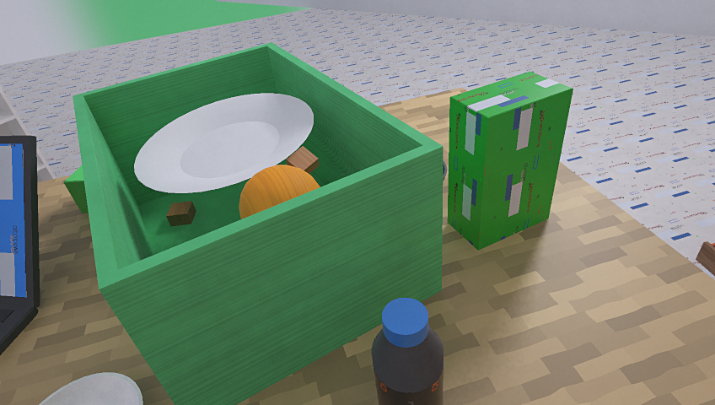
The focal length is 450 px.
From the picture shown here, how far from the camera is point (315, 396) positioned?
38.3 cm

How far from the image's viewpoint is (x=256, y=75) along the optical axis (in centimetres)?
63.5

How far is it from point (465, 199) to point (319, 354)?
8.75 inches

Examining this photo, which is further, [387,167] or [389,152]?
[389,152]

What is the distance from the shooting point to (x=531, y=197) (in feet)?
1.623

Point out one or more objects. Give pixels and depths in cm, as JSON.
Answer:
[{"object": "bottle", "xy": [407, 356], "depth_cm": 29.0}, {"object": "box", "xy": [504, 155], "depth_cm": 44.0}, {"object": "plate", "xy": [223, 143], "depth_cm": 51.3}, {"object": "block", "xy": [181, 213], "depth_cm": 58.3}]

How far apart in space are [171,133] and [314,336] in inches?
11.88

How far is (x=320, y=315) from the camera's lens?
0.384m

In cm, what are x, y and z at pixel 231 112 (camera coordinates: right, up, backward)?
(-15.6, 11.1, -55.6)

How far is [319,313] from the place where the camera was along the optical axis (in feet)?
1.252

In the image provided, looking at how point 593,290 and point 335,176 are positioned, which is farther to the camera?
point 335,176

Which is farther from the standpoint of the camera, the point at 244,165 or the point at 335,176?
the point at 335,176

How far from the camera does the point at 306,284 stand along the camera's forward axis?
0.357 metres

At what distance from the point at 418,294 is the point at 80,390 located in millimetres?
314

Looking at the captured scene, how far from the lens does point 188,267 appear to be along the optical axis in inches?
11.56

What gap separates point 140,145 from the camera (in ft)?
1.973

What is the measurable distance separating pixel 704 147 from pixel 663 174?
314 millimetres

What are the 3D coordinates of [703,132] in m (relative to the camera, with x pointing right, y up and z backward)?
(1.576, 0.321, -2.049)
